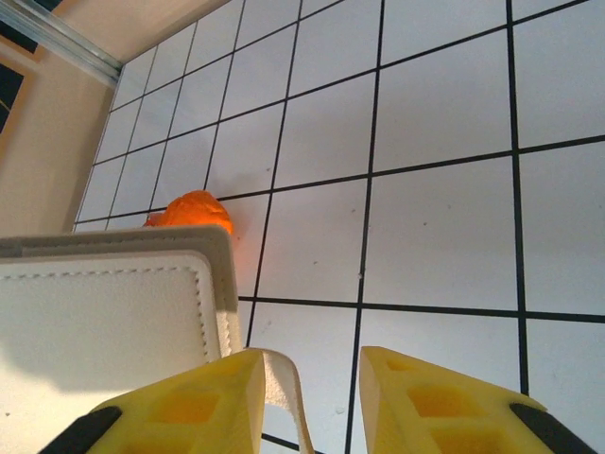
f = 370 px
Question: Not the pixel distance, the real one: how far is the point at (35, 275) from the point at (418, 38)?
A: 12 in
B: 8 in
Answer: A

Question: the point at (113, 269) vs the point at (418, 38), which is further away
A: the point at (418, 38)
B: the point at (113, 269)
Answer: A

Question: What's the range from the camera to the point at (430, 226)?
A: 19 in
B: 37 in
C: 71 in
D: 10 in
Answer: D

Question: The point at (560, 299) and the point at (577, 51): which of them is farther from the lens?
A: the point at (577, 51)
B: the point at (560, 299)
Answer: A

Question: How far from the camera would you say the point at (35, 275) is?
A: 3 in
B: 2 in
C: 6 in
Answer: A

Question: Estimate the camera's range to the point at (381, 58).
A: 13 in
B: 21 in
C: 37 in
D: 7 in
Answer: A

